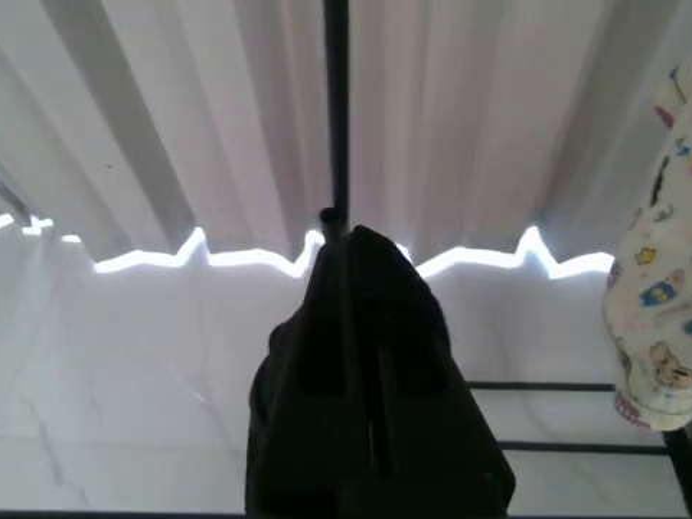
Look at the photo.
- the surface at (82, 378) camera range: 121.2cm.
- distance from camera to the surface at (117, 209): 113.3cm.
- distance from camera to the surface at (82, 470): 109.4cm.
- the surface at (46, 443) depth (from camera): 112.4cm.
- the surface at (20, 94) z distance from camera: 86.0cm.
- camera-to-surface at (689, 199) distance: 50.7cm.
